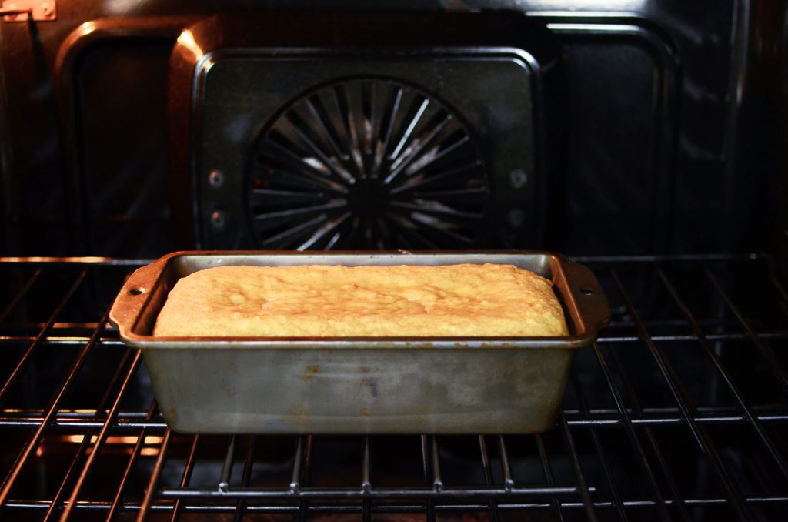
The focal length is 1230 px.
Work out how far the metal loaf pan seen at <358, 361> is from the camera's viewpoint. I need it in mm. 653 mm.
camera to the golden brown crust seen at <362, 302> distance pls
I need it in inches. 28.5 in.
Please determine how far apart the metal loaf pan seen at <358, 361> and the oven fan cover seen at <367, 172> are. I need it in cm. 21.9 cm.
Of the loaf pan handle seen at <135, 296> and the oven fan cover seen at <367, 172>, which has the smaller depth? The loaf pan handle.
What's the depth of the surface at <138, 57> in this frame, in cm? 84.4 cm.
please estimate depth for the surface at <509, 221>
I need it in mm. 848 mm.
